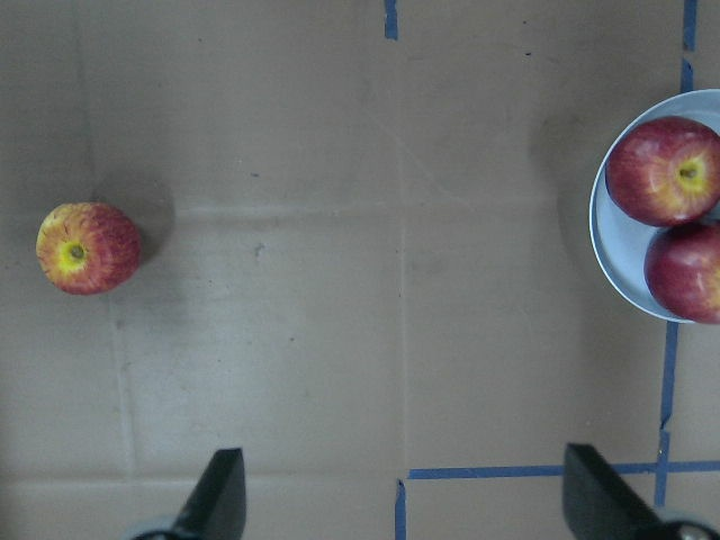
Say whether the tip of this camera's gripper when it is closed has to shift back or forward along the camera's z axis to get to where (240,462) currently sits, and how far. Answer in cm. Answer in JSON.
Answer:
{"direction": "back", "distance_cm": 1.9}

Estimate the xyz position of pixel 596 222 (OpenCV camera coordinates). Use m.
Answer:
(0.191, -0.040, 0.424)

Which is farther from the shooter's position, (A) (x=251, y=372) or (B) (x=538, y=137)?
(A) (x=251, y=372)

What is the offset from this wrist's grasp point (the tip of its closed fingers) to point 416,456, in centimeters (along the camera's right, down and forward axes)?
(3.7, 10.7, 30.7)

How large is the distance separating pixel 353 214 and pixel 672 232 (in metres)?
0.246

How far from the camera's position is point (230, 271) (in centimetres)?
44.2

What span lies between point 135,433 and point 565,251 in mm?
407

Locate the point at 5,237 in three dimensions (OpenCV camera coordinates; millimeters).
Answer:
(-302, -29, 441)

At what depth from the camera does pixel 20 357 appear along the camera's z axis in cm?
45.6

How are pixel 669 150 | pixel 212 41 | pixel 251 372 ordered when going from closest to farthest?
pixel 669 150
pixel 212 41
pixel 251 372

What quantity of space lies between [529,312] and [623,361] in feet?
0.313

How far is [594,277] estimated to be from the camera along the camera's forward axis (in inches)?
17.34

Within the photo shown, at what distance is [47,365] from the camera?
45.7cm

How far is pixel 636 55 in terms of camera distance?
0.412 meters

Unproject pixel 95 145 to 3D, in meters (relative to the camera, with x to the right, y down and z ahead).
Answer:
(-0.218, -0.103, 0.427)

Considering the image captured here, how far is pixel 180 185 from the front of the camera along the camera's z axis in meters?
0.432

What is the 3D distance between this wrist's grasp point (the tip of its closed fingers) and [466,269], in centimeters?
29.6

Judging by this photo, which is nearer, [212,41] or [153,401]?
[212,41]

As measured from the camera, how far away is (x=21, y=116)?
1.391 feet

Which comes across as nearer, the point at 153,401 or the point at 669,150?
the point at 669,150

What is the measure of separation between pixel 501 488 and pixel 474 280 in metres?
0.194

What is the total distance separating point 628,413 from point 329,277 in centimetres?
29.0

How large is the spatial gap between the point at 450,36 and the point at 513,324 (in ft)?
0.791

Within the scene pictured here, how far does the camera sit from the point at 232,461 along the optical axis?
13.7 centimetres

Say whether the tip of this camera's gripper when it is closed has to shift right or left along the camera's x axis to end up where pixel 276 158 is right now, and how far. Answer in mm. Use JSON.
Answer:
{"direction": "left", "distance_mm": 82}

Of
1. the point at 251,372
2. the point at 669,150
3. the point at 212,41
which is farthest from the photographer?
the point at 251,372

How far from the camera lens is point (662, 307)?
16.64 inches
